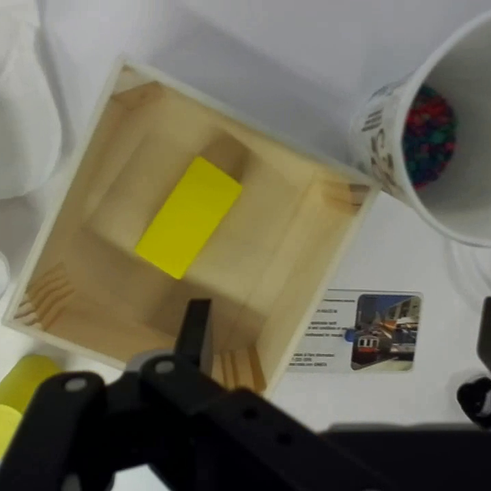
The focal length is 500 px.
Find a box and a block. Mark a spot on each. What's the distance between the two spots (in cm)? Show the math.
Box: at (316, 273), depth ≈ 25.2 cm
Block: at (189, 218), depth ≈ 25.7 cm
Difference in the image plane ≈ 7.0 cm
Depth difference = 25.7 - 25.2 = 0.5 cm
Distance = sqrt(difference in the image plane^2 + depth difference^2) = sqrt(7.0^2 + 0.5^2) = 7.0 cm
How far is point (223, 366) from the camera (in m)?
0.281
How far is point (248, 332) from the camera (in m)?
0.298
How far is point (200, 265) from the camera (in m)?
0.288
